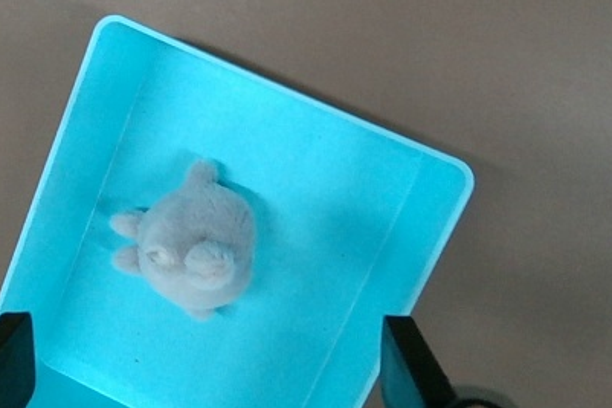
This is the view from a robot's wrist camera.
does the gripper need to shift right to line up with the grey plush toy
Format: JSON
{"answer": false}

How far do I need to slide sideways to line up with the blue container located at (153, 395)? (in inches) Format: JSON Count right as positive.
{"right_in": -2.6}

